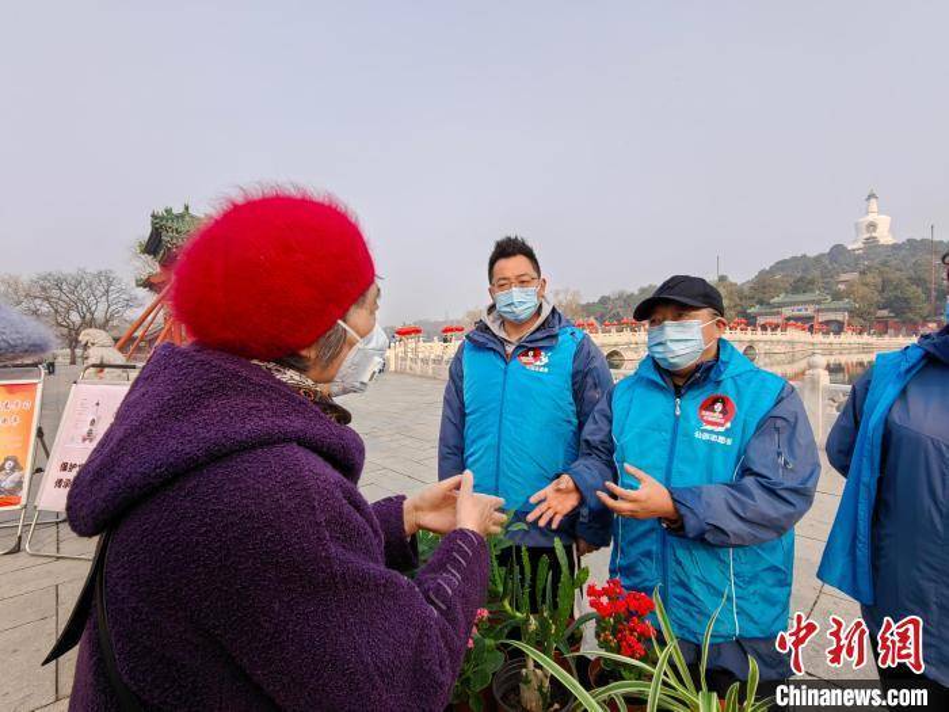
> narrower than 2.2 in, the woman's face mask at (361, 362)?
no
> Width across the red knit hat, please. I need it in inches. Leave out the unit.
9.5
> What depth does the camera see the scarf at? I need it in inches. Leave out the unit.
28.1
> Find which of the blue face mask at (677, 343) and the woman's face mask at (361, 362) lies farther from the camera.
blue face mask
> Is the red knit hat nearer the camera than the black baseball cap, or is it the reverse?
red knit hat
